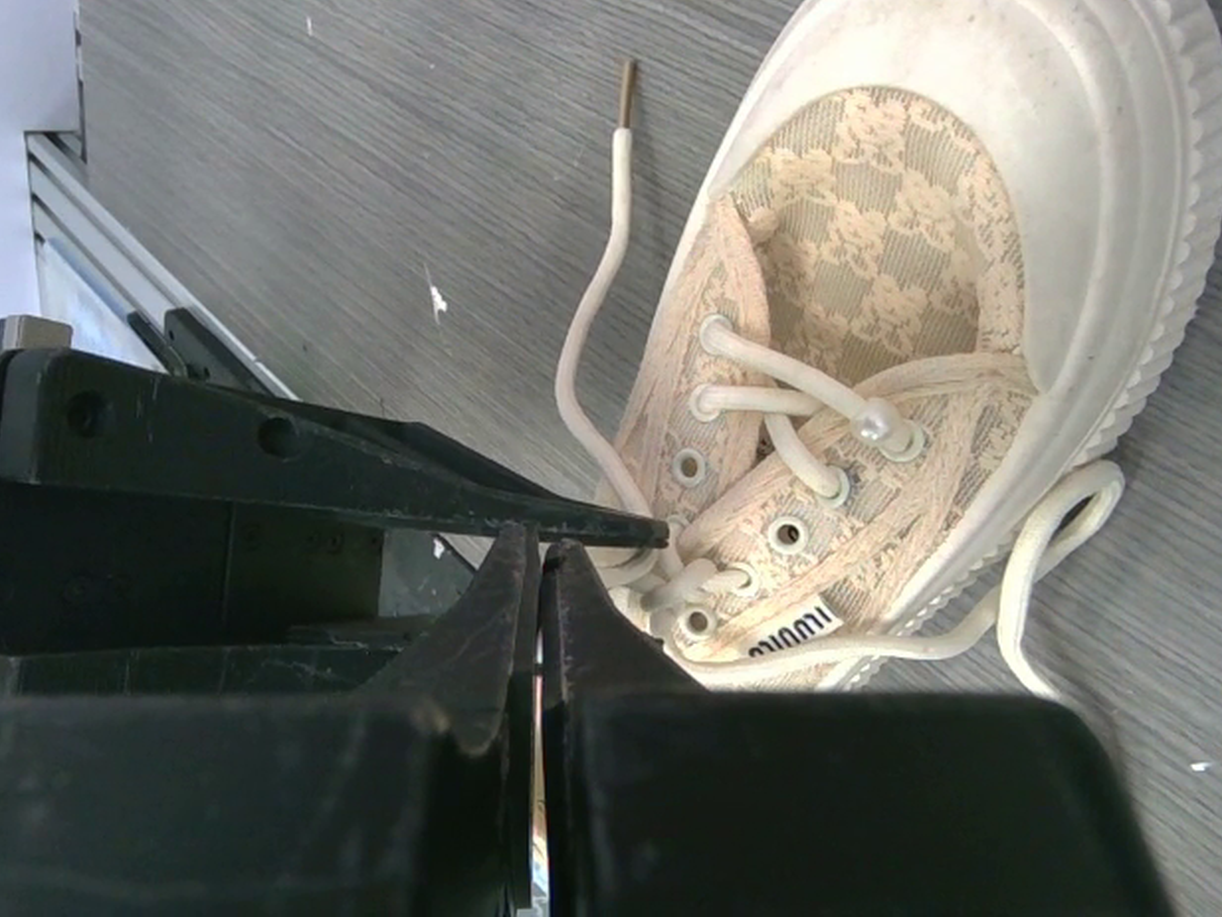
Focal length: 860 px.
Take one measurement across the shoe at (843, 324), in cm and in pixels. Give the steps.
True span ≈ 15.8 cm
Opposite edges: (576, 318), (1180, 332)
Span in the image = √((1180 - 576)² + (332 - 318)²) = 604 px
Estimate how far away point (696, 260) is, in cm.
18.8
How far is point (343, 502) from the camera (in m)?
0.161
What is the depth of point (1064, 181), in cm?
13.5
